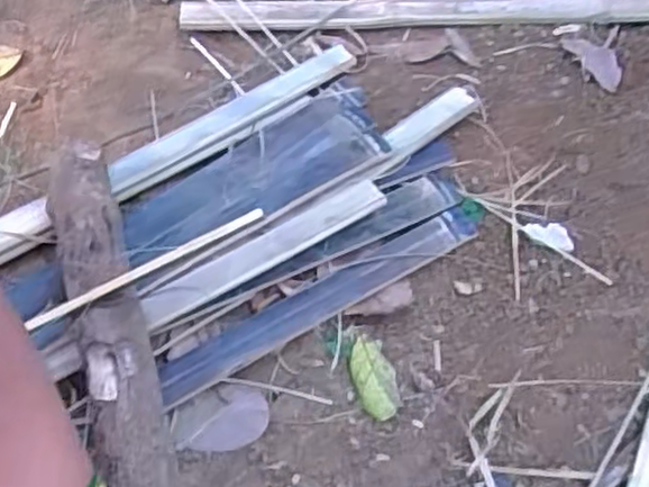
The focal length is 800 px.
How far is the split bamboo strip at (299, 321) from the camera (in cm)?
62.0
